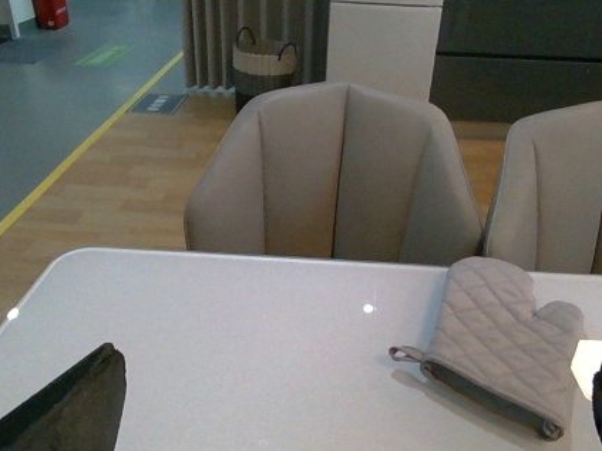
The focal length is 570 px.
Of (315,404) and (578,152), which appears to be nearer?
(315,404)

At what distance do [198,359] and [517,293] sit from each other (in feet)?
1.23

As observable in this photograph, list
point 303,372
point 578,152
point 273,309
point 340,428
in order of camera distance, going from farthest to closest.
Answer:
point 578,152 → point 273,309 → point 303,372 → point 340,428

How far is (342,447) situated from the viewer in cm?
50.1

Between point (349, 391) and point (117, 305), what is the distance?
0.31 metres

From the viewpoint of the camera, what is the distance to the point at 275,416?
533 mm

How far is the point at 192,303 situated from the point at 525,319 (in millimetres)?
389

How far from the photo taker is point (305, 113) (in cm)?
91.3

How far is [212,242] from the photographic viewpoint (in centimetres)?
90.8

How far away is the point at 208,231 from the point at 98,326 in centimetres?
28.3

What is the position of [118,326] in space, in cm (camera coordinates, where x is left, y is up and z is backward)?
(21.1, -11.7, -65.4)

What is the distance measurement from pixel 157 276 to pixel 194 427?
0.27 metres

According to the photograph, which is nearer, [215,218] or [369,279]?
[369,279]

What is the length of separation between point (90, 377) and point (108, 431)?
1.2cm

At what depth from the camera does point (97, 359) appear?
91 mm

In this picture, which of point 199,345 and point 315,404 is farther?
point 199,345

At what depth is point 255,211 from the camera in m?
0.95

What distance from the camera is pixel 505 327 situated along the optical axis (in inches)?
23.91

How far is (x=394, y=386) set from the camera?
0.57 meters

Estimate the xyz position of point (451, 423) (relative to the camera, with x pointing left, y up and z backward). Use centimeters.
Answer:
(-14.2, -18.6, -52.4)

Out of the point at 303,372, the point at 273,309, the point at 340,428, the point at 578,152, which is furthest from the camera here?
the point at 578,152

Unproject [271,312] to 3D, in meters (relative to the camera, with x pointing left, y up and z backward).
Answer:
(0.036, -0.105, -0.680)

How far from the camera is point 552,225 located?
2.889 ft
